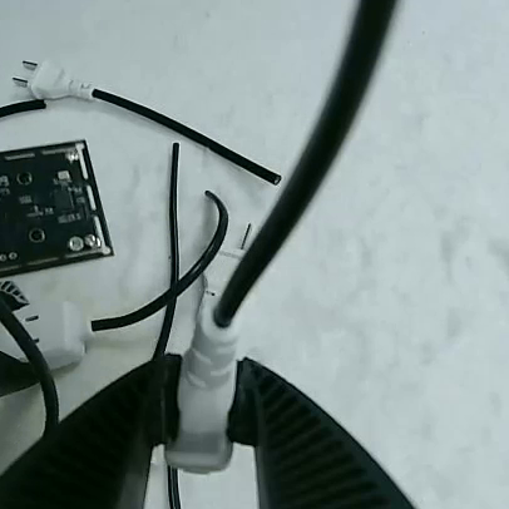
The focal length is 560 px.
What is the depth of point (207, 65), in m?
0.327
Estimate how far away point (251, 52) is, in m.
0.325
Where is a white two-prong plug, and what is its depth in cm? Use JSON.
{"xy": [206, 408], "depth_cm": 12.6}
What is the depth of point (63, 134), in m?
0.329
